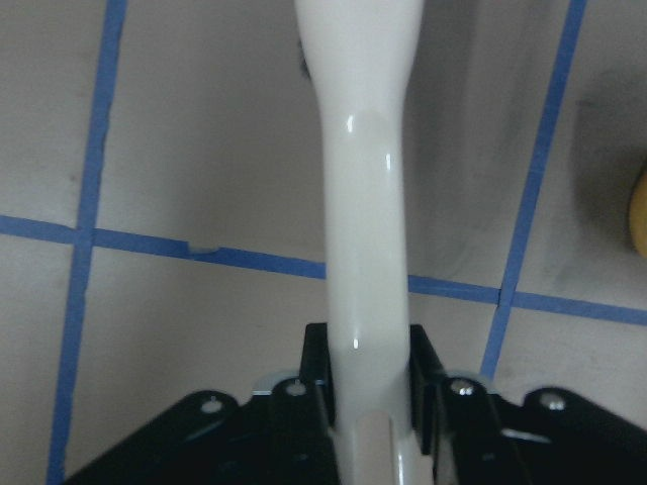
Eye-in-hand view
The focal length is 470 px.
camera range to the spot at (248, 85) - 248 mm.
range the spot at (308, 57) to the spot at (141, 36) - 138 mm.
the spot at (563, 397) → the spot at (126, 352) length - 230 mm.
